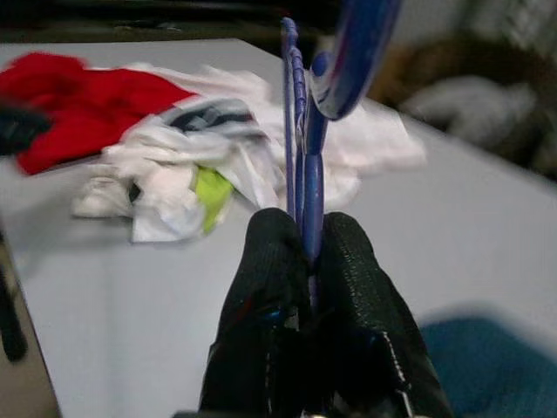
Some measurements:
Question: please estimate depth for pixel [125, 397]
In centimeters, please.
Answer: The camera is 22.7 cm from pixel [125, 397].

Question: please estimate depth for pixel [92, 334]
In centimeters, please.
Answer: The camera is 25.8 cm from pixel [92, 334].

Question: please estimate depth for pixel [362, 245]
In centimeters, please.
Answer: The camera is 7.7 cm from pixel [362, 245].

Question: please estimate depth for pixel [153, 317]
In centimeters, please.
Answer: The camera is 27.5 cm from pixel [153, 317].

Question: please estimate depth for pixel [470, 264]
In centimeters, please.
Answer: The camera is 37.2 cm from pixel [470, 264].

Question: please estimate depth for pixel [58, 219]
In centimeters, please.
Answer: The camera is 34.4 cm from pixel [58, 219].

